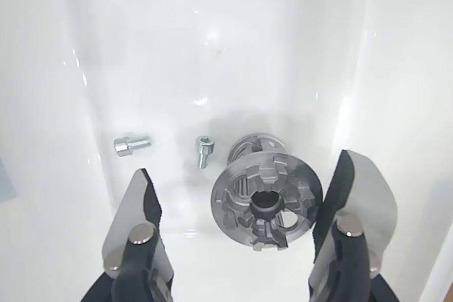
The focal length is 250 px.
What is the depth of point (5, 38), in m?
0.143
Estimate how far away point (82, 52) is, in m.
0.149
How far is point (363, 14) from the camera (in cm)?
14.5
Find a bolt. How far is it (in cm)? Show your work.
Location: (204, 143)
Opposite edges: (205, 136), (205, 167)
Apparent size = 167 - 136 = 31 px
Actual size: about 2.2 cm
Distance from the camera = focal length * actual size / apparent size = 250 * 2.2 / 31 = 17.7 cm
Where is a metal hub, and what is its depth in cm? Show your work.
Location: (266, 200)
Opposite edges: (222, 173), (315, 218)
Apparent size = sqrt((315 - 222)^2 + (218 - 173)^2) = 103 px
Actual size: about 4.5 cm
Distance from the camera = focal length * actual size / apparent size = 250 * 4.5 / 103 = 10.9 cm
